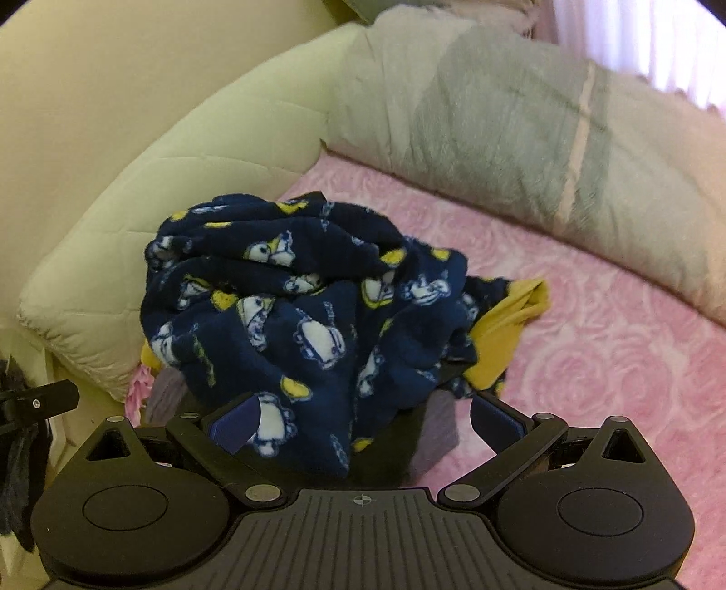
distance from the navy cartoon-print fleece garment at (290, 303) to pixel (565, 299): 0.40 m
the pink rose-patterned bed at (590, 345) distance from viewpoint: 0.40 m
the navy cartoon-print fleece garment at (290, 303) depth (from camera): 0.34 m
